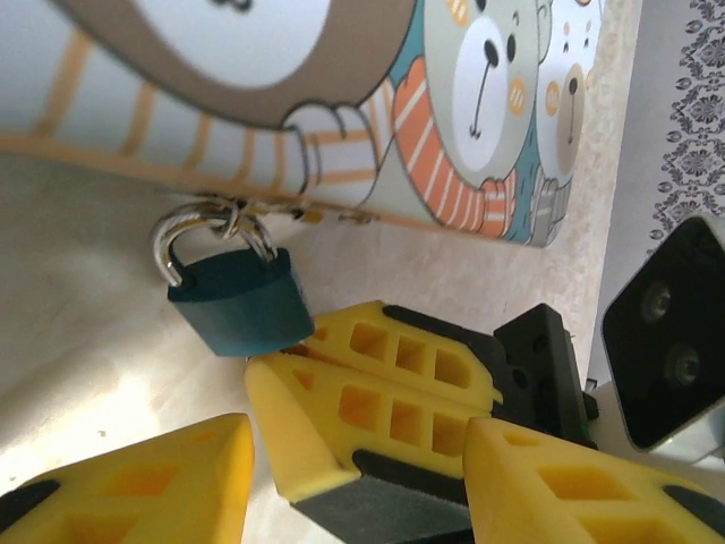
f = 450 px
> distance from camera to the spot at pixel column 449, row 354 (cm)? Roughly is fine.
Approximately 13cm
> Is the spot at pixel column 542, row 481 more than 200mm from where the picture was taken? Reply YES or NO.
NO
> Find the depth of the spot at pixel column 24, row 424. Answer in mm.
Approximately 94mm
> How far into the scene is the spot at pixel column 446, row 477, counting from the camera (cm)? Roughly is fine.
Approximately 10cm
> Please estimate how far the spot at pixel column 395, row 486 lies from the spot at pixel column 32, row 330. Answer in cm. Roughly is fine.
Approximately 8cm
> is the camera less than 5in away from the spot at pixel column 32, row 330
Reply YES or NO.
YES
